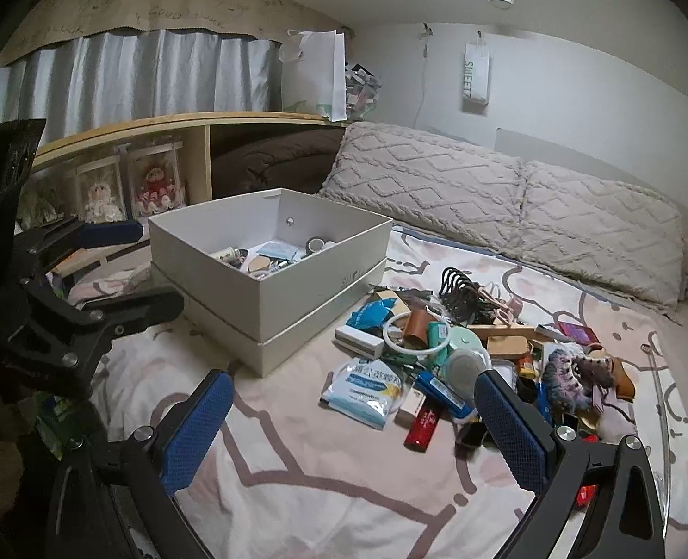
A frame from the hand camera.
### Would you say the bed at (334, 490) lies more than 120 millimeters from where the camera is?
yep

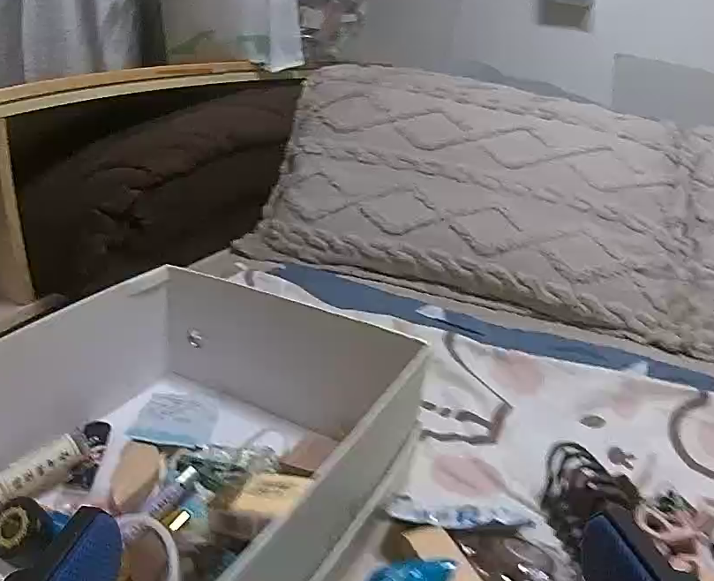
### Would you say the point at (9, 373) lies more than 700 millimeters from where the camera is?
nope

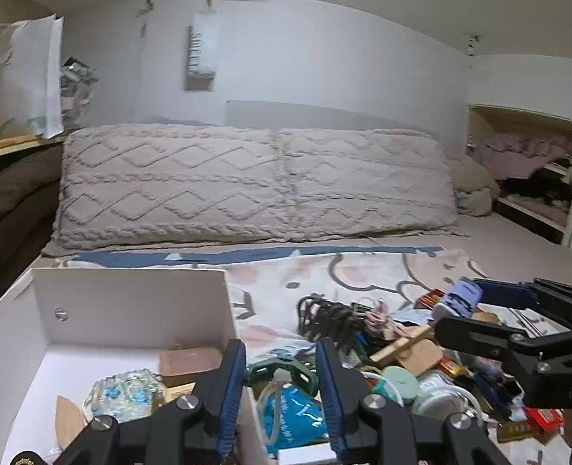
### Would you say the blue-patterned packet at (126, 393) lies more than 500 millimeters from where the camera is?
nope

